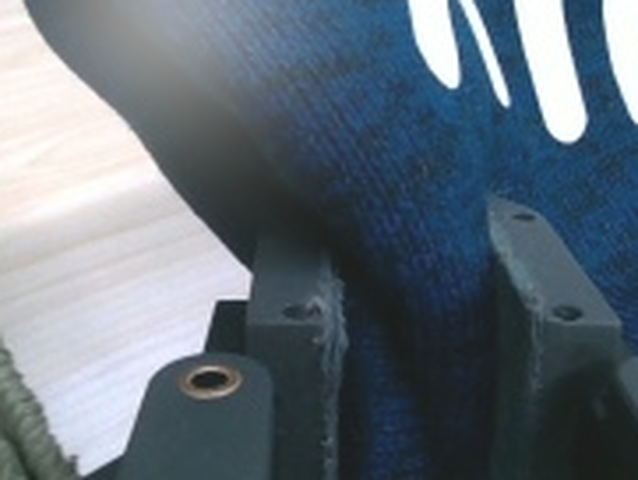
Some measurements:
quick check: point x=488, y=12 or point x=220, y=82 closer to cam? Point x=220, y=82 is nearer the lens.
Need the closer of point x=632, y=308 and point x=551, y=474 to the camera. Going with point x=551, y=474.
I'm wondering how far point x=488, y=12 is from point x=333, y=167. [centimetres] I get 3.8cm.
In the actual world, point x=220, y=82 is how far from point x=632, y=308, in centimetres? 7.9cm
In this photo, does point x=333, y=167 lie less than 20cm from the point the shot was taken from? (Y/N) Y.
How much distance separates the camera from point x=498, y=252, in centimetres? Looks like 8.6cm.
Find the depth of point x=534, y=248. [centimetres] Roughly 8.6cm.
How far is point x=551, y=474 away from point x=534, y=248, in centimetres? Looks like 2.4cm.
